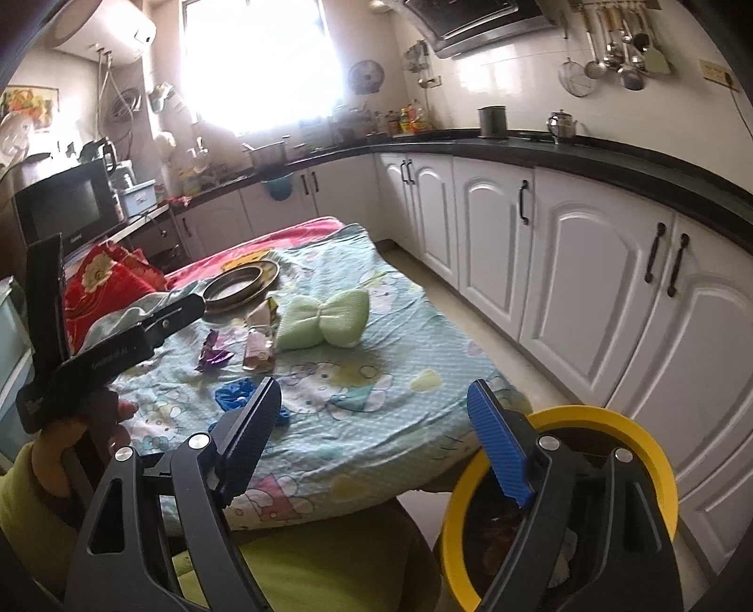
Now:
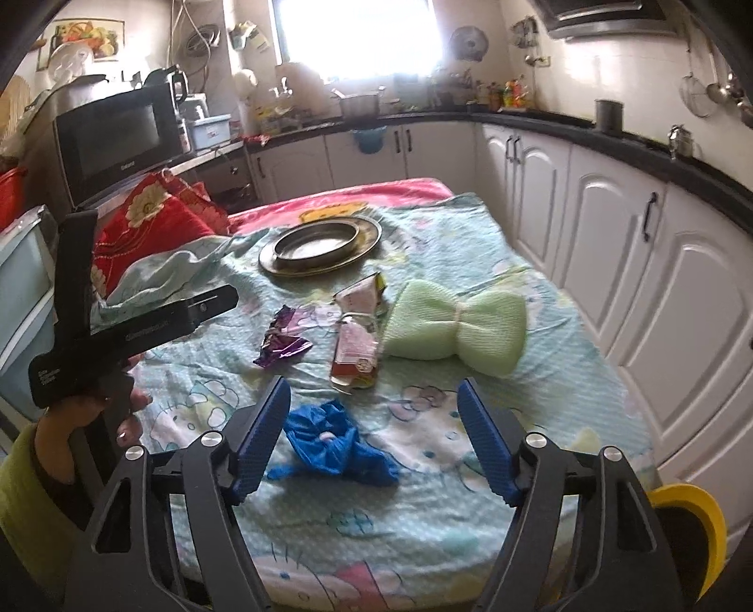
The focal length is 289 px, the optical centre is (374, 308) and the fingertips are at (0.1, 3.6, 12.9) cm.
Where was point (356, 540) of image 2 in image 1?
[264, 459]
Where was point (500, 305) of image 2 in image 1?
[347, 299]
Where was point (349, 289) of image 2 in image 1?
[252, 311]
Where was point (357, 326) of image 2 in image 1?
[258, 334]
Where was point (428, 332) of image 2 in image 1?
[300, 327]
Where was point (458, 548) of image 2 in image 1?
[329, 454]
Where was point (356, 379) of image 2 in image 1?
[260, 366]
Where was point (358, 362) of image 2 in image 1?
[259, 354]
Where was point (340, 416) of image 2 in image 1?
[249, 385]
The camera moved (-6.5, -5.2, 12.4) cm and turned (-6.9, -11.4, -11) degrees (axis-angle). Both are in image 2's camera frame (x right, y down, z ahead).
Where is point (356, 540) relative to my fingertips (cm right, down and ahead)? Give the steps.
In image 1: (264, 459)
Lens distortion: too large to triangulate
Depth ≈ 14.0 cm
Right of the camera ≈ -1.1 cm
Down from the camera ≈ 14.8 cm
From the fingertips = (right, down, depth) − fingertips = (-1.1, 14.8, 14.0) − (0.1, 3.6, 12.9) = (-1.2, 11.2, 1.1) cm
Would the fingertips close on that exact spot? no
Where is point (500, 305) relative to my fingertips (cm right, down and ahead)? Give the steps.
In image 1: (347, 299)
Lens distortion: too large to triangulate
Depth ≈ 23.4 cm
Right of the camera ≈ 11.0 cm
Down from the camera ≈ -0.3 cm
From the fingertips = (right, down, depth) − fingertips = (11.0, -0.3, 23.4) − (0.1, 3.6, 12.9) = (10.9, -3.9, 10.5) cm
Would the fingertips close on that exact spot? no
